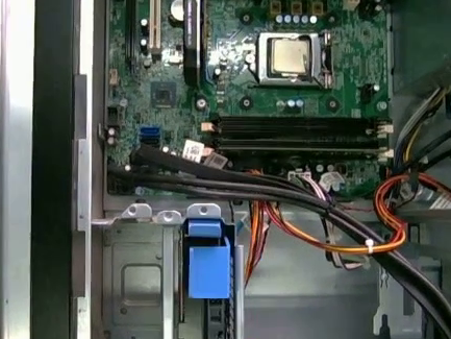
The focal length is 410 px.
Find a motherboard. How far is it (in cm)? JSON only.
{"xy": [248, 54], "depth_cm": 35.5}
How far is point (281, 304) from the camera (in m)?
0.364
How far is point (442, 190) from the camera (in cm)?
31.2
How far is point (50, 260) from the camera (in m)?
0.190
